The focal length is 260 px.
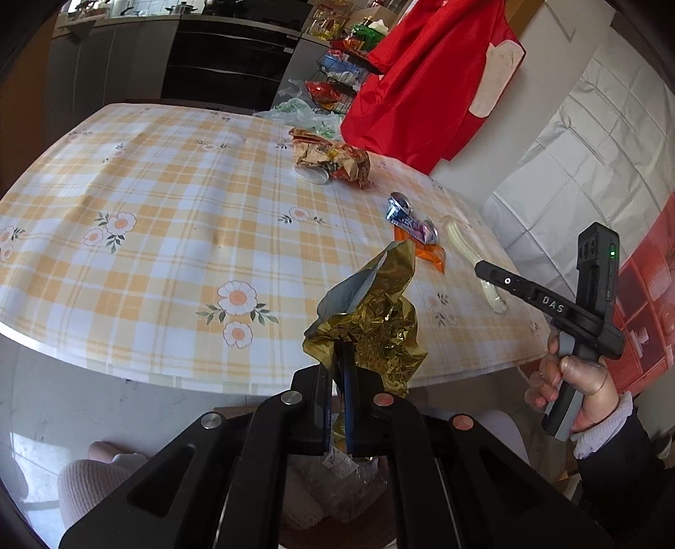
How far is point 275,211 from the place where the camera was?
336 millimetres

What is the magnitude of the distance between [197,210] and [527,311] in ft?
2.358

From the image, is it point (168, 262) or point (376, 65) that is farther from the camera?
point (376, 65)

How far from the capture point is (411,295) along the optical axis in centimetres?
34.8

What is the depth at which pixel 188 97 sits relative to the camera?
1345mm

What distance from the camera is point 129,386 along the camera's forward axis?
47.1 centimetres

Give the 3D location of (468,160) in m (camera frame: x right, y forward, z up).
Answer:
(0.431, 0.700, 0.391)

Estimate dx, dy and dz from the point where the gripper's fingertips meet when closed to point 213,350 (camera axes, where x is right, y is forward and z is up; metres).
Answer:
(-0.102, 0.065, -0.024)

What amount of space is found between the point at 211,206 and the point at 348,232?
0.641 ft

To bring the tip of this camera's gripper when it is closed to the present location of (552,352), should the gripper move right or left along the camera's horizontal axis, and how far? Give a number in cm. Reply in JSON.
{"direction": "right", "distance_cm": 22.8}

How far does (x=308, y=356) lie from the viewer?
233mm

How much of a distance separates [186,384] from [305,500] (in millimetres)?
273

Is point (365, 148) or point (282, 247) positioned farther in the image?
point (365, 148)

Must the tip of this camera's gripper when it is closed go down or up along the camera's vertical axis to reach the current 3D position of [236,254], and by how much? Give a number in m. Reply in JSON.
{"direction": "up", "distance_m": 0.063}

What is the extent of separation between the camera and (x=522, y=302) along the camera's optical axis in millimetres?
537

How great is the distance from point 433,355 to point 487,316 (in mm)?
197

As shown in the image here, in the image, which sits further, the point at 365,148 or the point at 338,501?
the point at 365,148

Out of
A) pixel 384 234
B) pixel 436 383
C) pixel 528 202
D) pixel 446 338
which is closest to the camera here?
pixel 436 383

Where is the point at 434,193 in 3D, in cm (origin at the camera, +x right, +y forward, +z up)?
(28.3, 67.8, 24.9)

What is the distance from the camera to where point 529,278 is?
0.792 meters

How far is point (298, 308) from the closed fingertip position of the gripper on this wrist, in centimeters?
13.5

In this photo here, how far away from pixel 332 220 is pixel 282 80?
175.2 centimetres

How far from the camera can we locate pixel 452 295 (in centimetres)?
39.7

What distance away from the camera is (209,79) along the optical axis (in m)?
1.283

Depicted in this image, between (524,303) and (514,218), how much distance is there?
42.3 cm

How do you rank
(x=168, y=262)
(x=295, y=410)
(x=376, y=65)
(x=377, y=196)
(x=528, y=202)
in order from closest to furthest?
(x=295, y=410)
(x=168, y=262)
(x=377, y=196)
(x=376, y=65)
(x=528, y=202)

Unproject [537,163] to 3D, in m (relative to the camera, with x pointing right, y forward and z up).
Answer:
(0.726, 0.650, 0.420)
